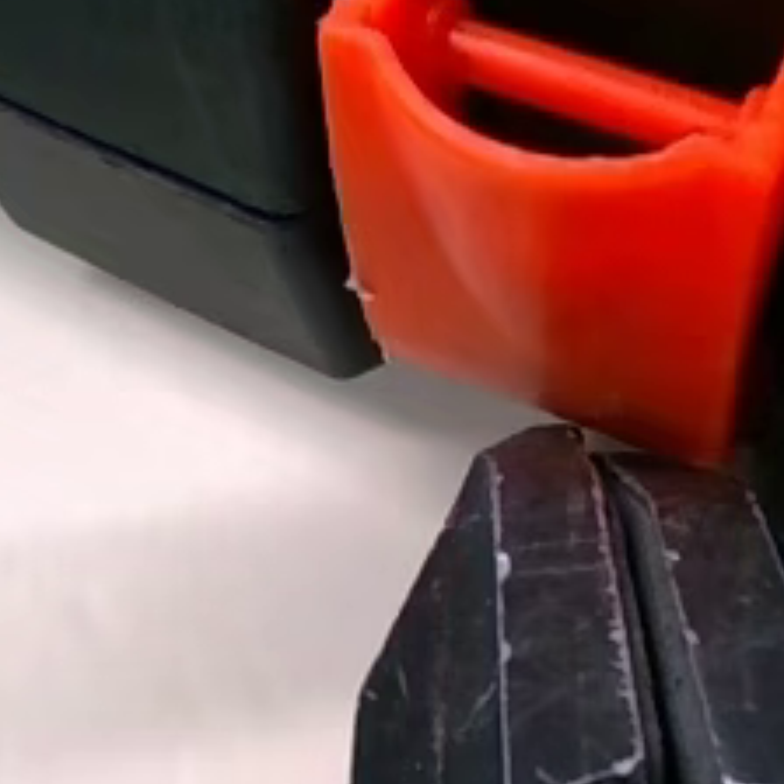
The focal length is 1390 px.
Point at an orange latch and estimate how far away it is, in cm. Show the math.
Position in the image: (575, 246)
Endpoints: (325, 125), (776, 255)
Apparent size = sqrt((776 - 325)**2 + (255 - 125)**2) = 469 px
Actual size ~ 2.5 cm
Distance from the camera = focal length * actual size / apparent size = 1390 * 2.5 / 469 = 7.4 cm
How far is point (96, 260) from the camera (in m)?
0.12
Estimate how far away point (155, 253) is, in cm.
11.0
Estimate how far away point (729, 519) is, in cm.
7.9
